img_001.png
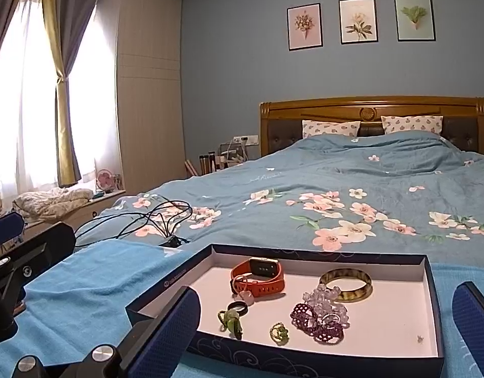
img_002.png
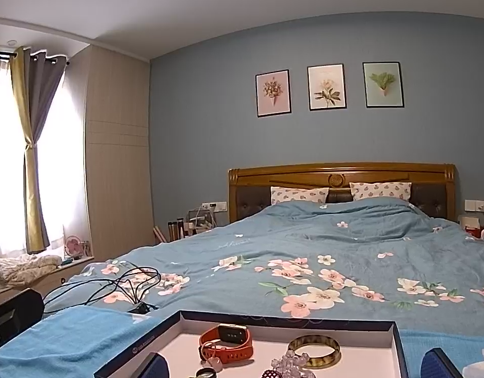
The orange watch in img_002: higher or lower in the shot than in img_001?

Lower

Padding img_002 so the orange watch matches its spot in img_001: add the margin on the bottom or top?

Bottom

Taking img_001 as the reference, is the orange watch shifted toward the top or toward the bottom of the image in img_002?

Toward the bottom

